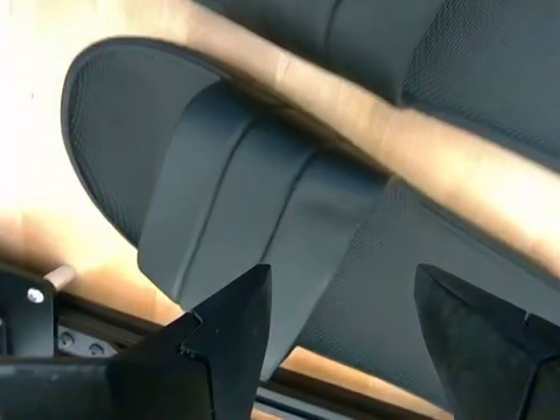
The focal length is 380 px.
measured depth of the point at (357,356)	19 centimetres
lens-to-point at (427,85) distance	14 centimetres
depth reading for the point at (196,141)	13 centimetres
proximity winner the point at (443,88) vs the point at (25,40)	the point at (443,88)
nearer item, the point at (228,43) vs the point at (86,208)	the point at (228,43)
